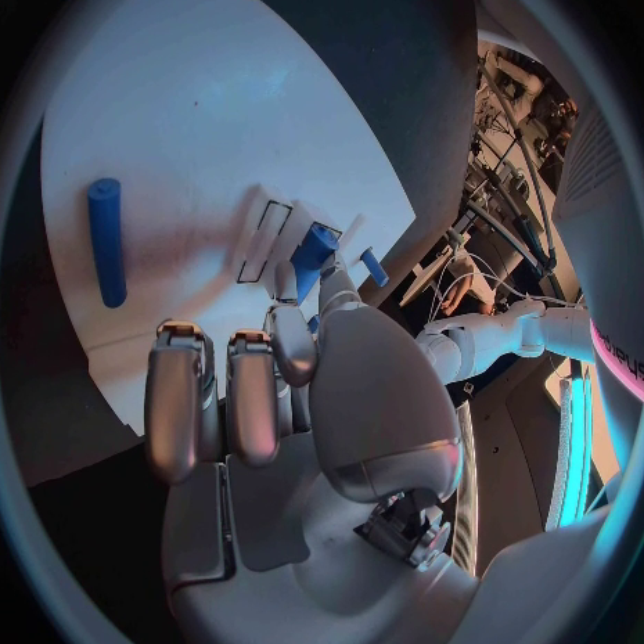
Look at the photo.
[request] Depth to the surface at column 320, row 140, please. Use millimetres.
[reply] approximately 92 mm
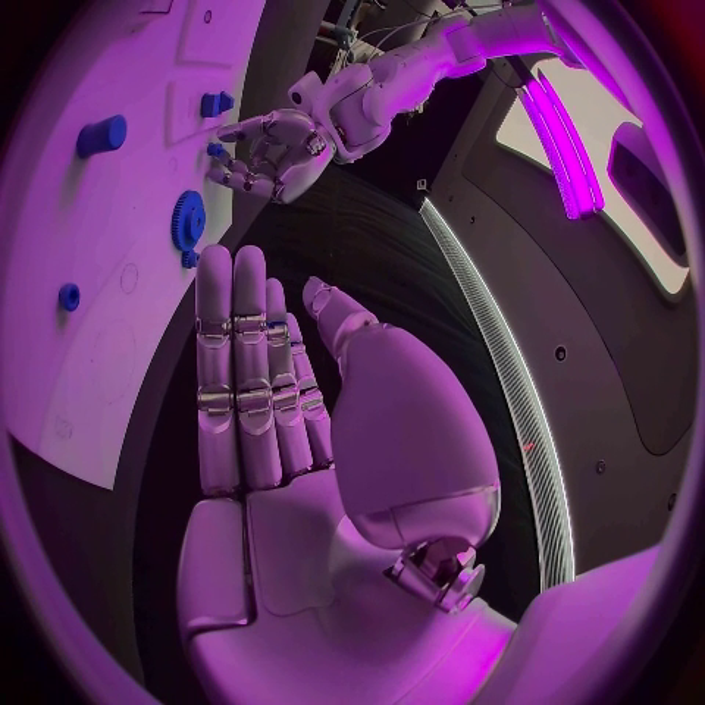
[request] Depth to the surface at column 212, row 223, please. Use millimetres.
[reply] approximately 254 mm
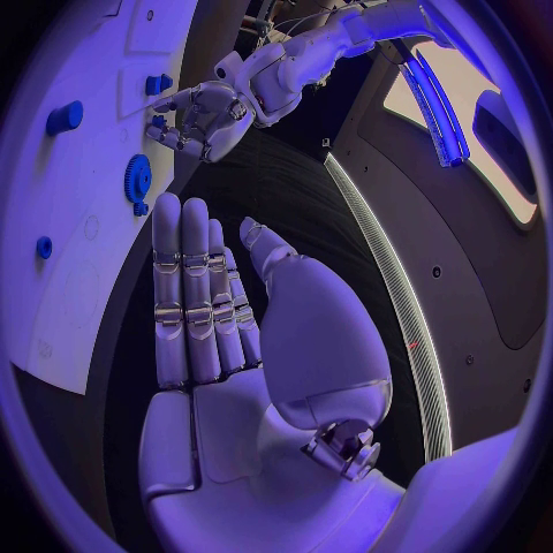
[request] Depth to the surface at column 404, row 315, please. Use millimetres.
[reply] approximately 766 mm
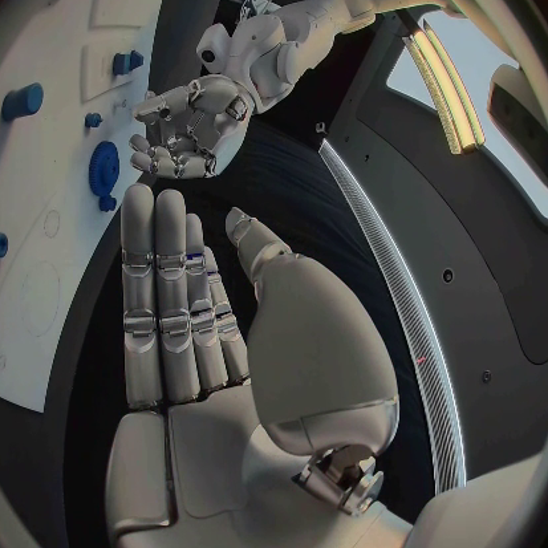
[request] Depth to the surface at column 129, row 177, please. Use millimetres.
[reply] approximately 239 mm
